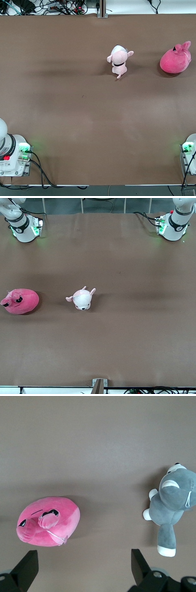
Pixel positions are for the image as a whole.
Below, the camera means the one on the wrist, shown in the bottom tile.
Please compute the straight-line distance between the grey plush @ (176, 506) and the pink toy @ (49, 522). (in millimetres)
332 millimetres

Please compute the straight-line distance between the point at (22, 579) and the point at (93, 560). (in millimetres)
506 millimetres

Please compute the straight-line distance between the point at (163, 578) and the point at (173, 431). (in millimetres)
534 millimetres

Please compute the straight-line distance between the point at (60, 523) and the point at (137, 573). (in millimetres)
320 millimetres

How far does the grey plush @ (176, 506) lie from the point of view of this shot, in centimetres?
43.0 centimetres

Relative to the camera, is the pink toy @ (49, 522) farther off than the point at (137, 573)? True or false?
true

